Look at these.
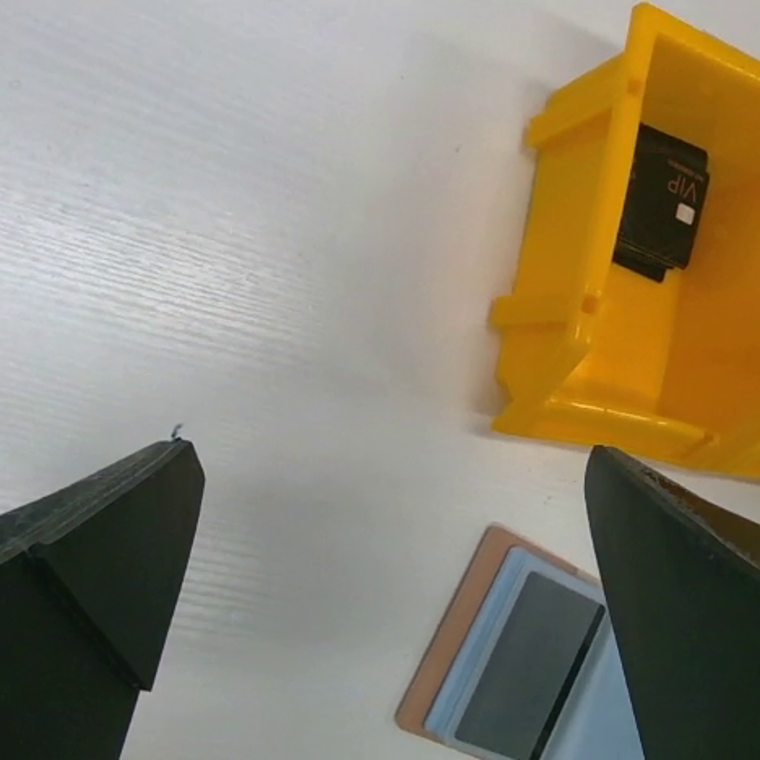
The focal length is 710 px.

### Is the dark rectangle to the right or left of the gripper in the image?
Right

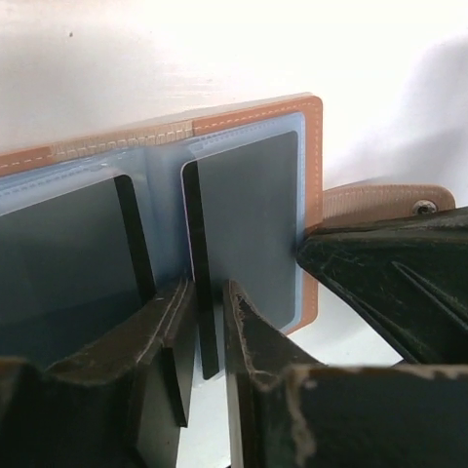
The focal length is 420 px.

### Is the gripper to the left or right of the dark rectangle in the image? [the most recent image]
Right

